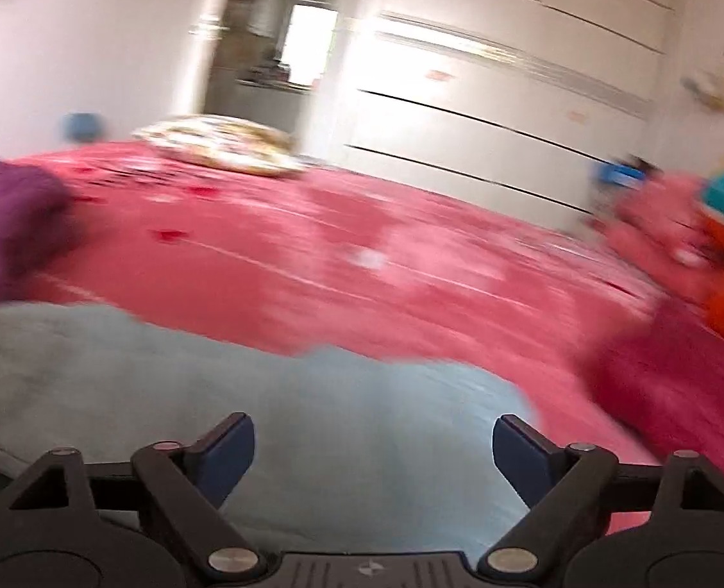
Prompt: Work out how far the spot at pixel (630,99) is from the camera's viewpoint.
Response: 6.4 feet

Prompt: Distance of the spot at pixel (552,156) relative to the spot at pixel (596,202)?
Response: 1.1 feet

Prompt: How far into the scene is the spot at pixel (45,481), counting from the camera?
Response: 0.2 feet

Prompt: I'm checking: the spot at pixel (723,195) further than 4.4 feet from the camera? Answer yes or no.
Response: no

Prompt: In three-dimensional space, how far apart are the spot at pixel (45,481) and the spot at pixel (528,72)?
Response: 7.8 feet

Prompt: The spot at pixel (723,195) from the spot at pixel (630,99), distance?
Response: 5.2 feet

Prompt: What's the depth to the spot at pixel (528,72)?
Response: 6.6 feet

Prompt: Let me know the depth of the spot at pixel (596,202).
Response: 7.0 feet

